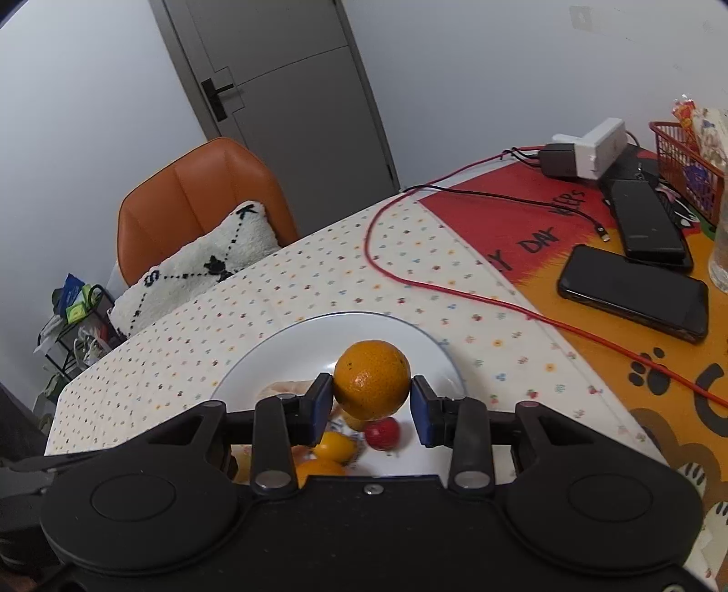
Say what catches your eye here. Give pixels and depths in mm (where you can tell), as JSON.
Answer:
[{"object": "orange chair", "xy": [191, 201], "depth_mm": 793}, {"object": "red basket", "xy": [678, 160]}, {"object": "round orange", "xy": [371, 380], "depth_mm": 127}, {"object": "red cable", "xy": [455, 292]}, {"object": "charger block", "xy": [587, 150], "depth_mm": 347}, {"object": "plate", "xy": [296, 355], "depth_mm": 288}]

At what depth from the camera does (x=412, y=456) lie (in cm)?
21.0

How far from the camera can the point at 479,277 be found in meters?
0.323

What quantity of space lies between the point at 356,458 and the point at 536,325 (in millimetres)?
178

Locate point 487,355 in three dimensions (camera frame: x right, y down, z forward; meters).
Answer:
(0.091, 0.044, 0.259)

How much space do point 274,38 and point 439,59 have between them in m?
0.934

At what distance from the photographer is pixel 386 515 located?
48 mm

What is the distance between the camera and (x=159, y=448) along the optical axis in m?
0.058

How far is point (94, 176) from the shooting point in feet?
4.124

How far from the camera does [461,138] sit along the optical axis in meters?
1.107

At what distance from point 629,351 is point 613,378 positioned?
28 millimetres

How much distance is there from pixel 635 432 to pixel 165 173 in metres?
1.053

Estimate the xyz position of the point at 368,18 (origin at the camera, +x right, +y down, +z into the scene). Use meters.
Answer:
(-0.025, -1.280, 1.152)

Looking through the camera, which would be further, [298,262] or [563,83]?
[563,83]

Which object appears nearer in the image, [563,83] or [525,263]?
[525,263]

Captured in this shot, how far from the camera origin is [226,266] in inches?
30.04

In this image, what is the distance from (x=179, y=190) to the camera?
2.537 feet

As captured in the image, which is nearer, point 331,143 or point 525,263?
point 525,263
